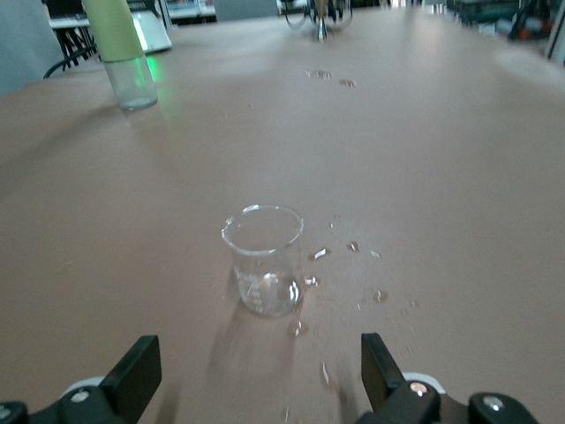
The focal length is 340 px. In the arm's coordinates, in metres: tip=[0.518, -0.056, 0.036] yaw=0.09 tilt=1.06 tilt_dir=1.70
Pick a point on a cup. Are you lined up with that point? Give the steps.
Cup: pixel (277, 238)
Where the gripper would land, going straight down: (272, 389)
Error right in the picture ≈ 0.004 m
Error up in the picture ≈ 0.130 m
Picture right, in the arm's axes = (cos(yaw), sin(yaw)) = (cos(0.09), sin(0.09)) = (0.996, 0.090)
Picture up, in the arm's axes = (-sin(yaw), cos(yaw)) = (-0.090, 0.996)
Move = error right × picture right + error up × picture up = 0.004 × (0.996, 0.090) + 0.130 × (-0.090, 0.996) = (-0.008, 0.130) m
New position = tip + move = (0.518, -0.056) + (-0.008, 0.130) = (0.510, 0.074) m
Distance to move = √((-0.008)² + 0.130²) = 0.130 m
Lined up (within 0.02 m)? 0.130 ≥ 0.02, so no
